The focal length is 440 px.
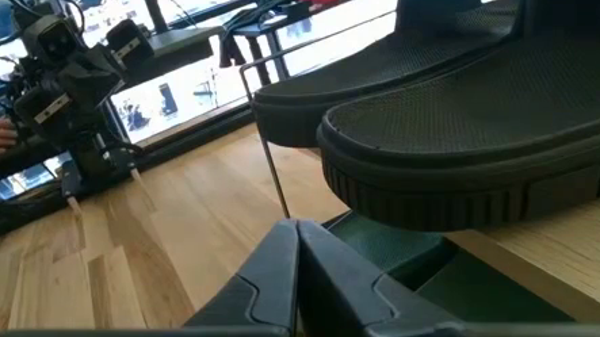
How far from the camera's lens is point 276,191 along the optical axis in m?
0.550

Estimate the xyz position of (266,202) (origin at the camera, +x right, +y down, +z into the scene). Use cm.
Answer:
(-4.2, 4.1, 53.2)

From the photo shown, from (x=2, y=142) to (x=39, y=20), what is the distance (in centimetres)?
40.6

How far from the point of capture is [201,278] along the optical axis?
1.403 feet

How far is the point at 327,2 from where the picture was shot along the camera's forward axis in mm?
2689

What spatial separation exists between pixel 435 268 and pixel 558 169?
0.644ft

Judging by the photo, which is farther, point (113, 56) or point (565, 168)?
point (113, 56)

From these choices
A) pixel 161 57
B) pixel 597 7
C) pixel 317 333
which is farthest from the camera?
pixel 161 57

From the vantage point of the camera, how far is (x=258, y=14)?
9.094ft

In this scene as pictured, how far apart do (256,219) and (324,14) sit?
2.604 metres

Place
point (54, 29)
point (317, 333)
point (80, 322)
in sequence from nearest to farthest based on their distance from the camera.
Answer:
1. point (317, 333)
2. point (80, 322)
3. point (54, 29)

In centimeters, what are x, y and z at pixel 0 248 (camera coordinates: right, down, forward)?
(-44.1, 11.8, 60.4)

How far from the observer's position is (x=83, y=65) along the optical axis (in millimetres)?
536

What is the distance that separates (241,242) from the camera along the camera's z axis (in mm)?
468

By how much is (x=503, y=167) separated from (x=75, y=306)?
436mm

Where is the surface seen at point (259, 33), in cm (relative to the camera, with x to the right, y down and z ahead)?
(-24.9, -80.9, 260.6)

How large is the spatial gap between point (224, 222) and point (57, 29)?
13.00 inches

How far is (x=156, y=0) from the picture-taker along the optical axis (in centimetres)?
145.3

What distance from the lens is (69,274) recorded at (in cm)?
49.3

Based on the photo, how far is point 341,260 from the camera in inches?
3.21

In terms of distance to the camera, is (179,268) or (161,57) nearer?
(179,268)

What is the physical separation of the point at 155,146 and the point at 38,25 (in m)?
0.298

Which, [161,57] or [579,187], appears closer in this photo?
[579,187]
